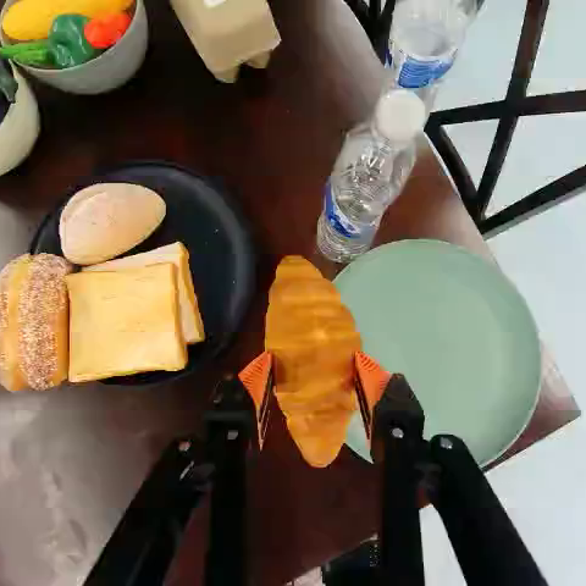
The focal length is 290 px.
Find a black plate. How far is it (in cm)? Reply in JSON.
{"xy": [202, 219], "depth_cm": 34.0}
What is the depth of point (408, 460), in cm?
11.2
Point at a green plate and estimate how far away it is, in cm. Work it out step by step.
Pixel: (441, 318)
Edges: (387, 244), (519, 431)
Apparent size = √((519 - 387)² + (431 - 244)²) = 229 px
Actual size ≈ 24.6 cm
Depth = focal length × actual size / apparent size = 290 × 24.6 / 229 = 31.2 cm
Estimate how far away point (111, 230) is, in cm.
29.6
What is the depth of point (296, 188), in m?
0.355
